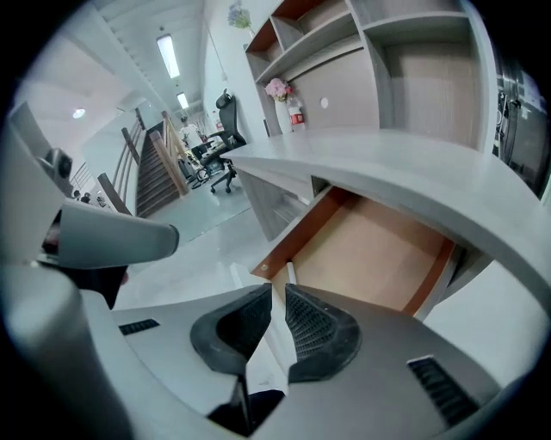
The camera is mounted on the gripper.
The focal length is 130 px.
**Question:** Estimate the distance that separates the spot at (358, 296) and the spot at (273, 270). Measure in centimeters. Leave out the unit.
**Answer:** 13.3

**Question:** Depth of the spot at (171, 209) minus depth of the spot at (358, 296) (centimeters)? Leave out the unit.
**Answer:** 164.2

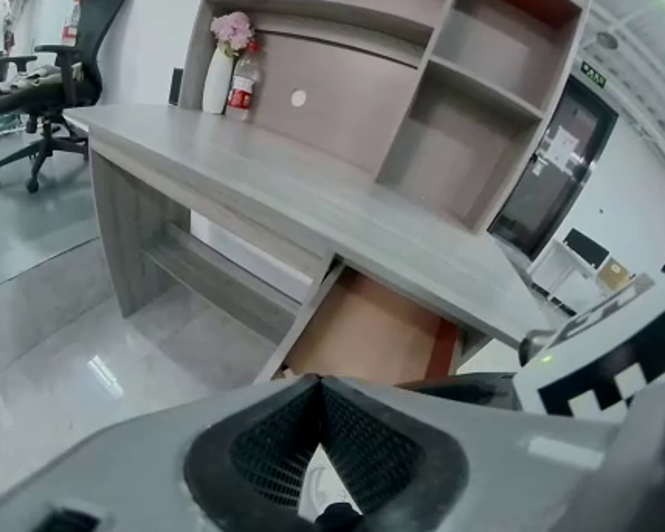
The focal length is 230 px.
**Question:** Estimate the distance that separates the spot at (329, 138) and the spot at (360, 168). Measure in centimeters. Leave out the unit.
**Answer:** 13.6

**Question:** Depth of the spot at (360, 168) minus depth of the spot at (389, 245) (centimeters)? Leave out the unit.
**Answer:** 30.9

